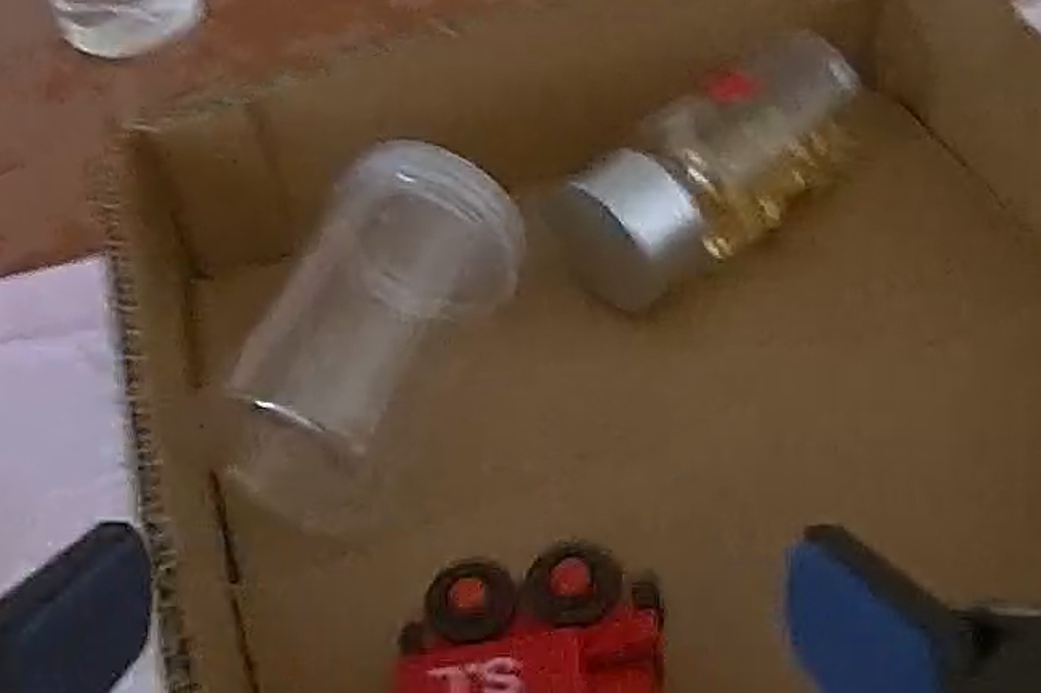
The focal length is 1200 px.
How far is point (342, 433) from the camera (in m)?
0.250
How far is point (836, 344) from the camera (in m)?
0.309
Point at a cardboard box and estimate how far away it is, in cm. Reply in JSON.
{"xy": [1014, 350], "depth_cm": 29.2}
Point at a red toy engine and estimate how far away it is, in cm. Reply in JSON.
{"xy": [533, 677], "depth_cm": 21.7}
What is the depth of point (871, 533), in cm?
26.2
